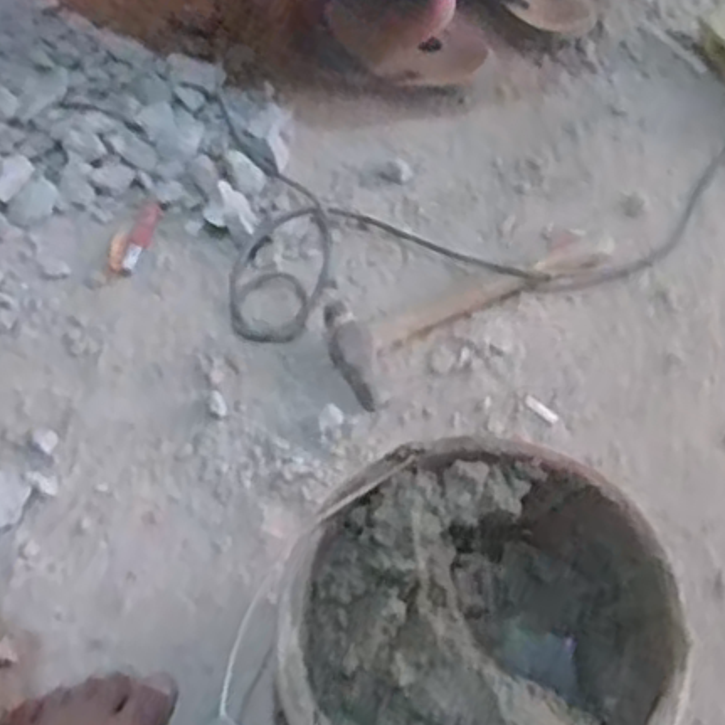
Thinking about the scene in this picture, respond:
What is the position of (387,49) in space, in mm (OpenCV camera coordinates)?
(25, -313, 986)

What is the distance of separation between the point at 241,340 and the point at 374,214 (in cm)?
18.8

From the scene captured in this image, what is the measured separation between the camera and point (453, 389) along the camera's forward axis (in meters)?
0.876

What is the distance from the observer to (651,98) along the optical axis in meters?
1.042

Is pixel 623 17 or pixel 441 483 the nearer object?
pixel 441 483

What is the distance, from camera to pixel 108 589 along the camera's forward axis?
0.790 metres

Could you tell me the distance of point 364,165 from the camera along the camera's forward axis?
0.997 metres

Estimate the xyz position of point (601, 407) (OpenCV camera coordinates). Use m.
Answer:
(0.207, 0.038, 0.876)

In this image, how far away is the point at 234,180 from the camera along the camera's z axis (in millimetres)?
967

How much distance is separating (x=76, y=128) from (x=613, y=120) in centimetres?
54.1

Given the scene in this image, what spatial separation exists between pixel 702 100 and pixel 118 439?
0.685m

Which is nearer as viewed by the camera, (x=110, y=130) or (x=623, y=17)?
(x=110, y=130)

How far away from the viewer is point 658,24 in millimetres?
1097

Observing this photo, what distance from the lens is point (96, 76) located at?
1.010m

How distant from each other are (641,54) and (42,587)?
79.7 centimetres

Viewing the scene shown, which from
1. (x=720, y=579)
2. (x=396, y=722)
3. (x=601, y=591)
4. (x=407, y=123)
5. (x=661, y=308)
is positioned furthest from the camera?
(x=407, y=123)

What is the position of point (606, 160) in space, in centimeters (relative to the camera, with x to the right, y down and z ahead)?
(24.5, -20.3, 99.6)

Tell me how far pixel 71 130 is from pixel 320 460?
0.415 meters

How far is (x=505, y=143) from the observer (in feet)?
3.294

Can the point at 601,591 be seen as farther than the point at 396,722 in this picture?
Yes

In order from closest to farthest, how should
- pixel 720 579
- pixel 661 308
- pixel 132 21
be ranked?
pixel 720 579
pixel 661 308
pixel 132 21

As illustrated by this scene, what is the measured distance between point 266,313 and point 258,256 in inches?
2.41

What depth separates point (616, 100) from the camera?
103.7 centimetres
